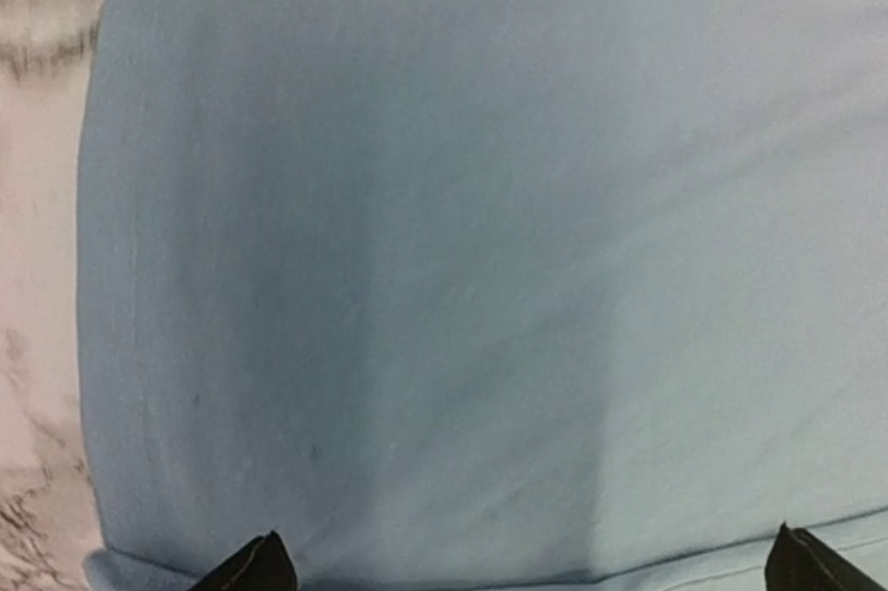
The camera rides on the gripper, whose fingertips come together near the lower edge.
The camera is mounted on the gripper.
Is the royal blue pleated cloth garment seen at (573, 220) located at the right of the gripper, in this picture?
Yes.
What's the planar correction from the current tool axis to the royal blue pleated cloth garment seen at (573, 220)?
Right 0.5 inches; up 1.3 inches.
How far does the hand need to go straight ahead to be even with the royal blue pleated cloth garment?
3.6 inches.
